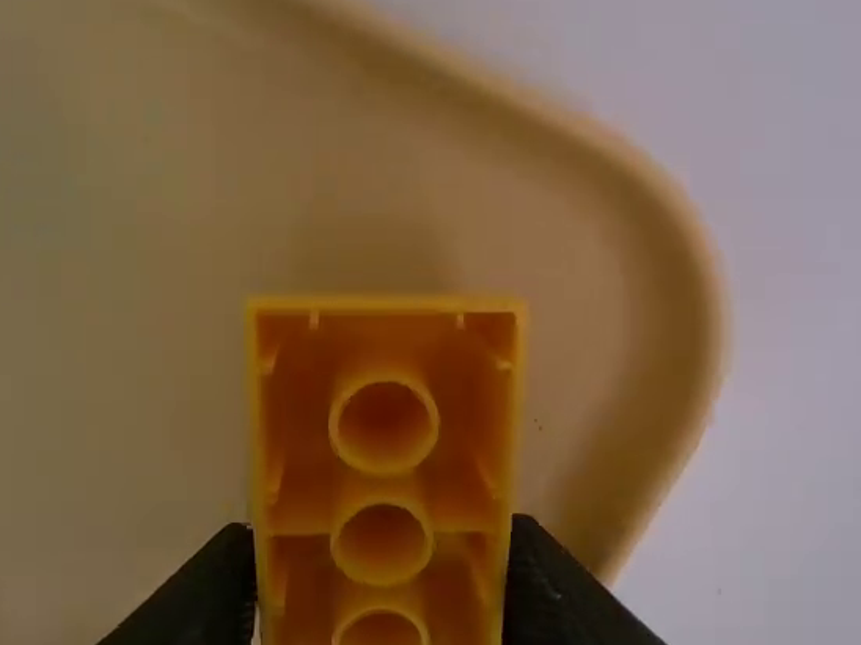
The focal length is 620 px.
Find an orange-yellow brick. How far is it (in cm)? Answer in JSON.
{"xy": [272, 466], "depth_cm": 8.1}
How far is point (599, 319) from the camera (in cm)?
9.4
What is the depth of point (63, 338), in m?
0.093
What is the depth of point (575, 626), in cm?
6.2
